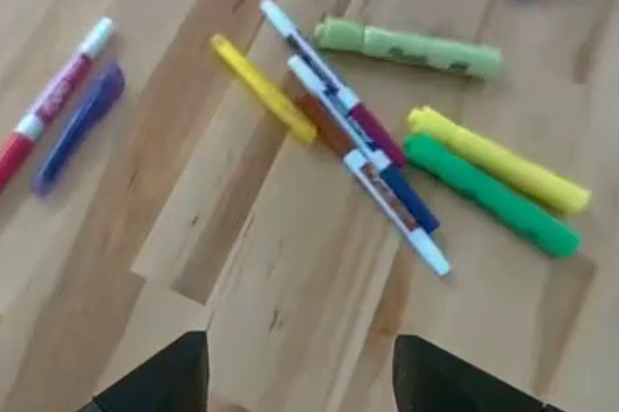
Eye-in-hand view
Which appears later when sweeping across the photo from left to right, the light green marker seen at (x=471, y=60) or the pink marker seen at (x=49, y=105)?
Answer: The light green marker.
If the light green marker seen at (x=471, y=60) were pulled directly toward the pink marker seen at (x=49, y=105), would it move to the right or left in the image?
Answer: Left.
